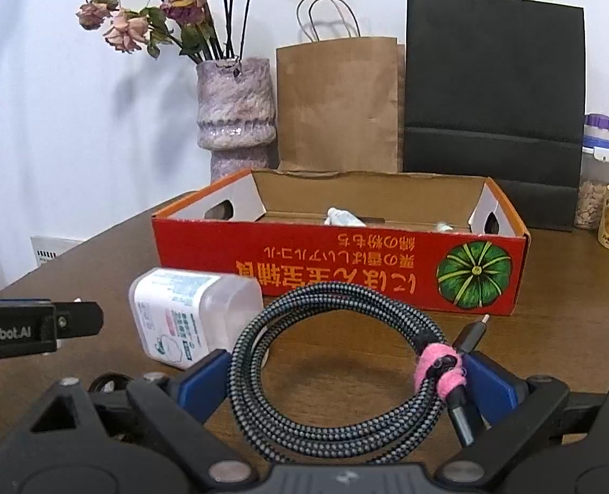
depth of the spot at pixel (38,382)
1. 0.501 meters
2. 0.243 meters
2
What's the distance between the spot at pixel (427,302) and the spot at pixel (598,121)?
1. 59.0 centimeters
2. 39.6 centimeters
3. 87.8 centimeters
2
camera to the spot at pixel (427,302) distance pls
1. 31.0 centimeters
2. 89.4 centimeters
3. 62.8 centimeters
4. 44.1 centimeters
1
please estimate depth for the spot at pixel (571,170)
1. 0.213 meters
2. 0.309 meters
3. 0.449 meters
3
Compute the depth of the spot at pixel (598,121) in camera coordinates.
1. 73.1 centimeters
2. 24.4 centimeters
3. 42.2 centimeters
3
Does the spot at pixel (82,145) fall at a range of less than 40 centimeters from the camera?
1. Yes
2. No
2
